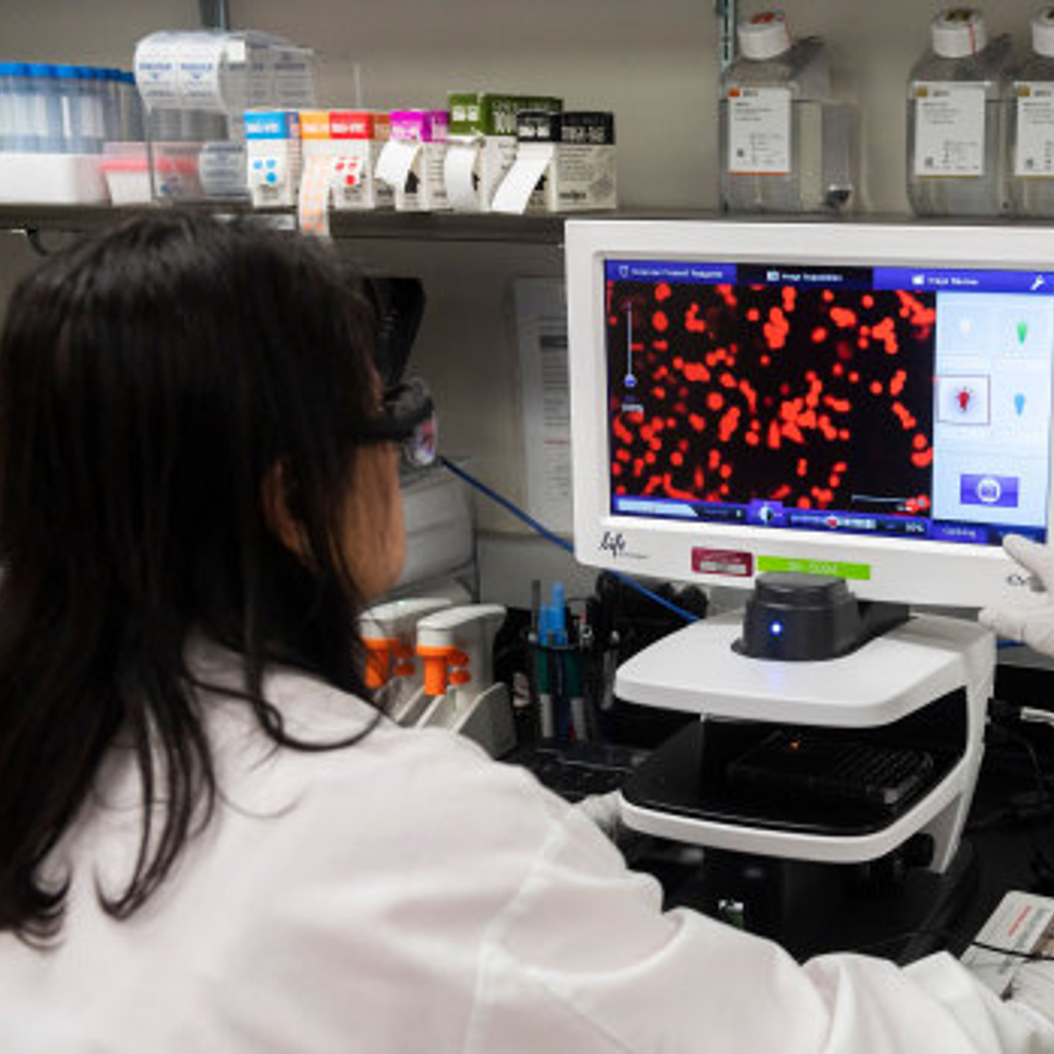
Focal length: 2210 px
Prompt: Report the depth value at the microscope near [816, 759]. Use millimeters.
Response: 1499 millimeters

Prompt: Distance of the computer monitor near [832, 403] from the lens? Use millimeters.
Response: 1551 millimeters

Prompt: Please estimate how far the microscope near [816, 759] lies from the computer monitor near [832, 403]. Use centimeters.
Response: 25.0 centimeters

